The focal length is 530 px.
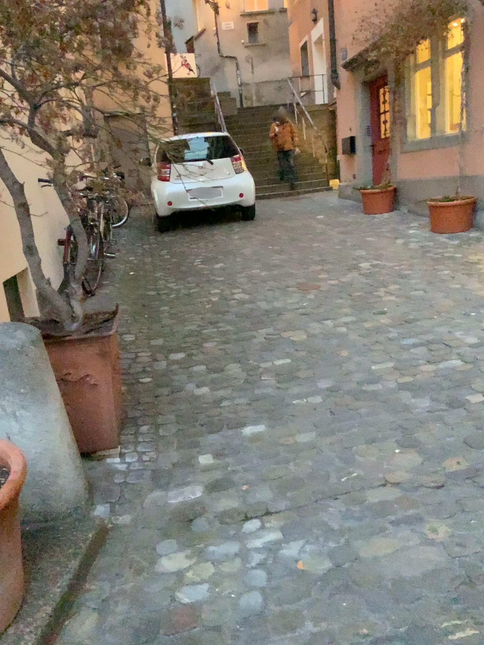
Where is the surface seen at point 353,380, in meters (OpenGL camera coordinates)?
(0.61, -0.35, -2.90)

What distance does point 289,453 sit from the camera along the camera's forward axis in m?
2.30

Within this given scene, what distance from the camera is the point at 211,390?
300cm

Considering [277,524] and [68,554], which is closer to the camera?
[68,554]

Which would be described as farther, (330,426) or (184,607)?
(330,426)

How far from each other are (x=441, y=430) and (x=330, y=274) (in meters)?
2.81

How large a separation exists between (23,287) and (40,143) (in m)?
2.47

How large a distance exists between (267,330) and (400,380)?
121 cm

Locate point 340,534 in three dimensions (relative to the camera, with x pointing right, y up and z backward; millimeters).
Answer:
(331, -729, -1775)

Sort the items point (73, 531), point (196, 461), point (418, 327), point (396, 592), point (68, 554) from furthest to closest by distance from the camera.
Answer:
point (418, 327), point (196, 461), point (73, 531), point (68, 554), point (396, 592)

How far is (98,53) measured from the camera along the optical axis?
5.91 ft

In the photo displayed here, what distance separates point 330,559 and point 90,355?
1240 mm

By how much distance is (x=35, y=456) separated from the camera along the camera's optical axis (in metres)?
1.87

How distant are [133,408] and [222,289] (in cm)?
219

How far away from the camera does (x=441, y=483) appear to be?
1.97 metres

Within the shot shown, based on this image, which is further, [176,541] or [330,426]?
[330,426]

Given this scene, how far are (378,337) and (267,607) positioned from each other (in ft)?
7.08

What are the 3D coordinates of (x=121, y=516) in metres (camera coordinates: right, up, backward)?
(-0.46, -0.76, -2.02)

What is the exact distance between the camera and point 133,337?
3936 mm

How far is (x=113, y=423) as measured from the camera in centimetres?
246

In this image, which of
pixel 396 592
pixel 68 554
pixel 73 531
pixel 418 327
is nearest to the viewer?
pixel 396 592

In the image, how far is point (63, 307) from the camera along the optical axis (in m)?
2.36

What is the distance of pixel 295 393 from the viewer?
285 cm
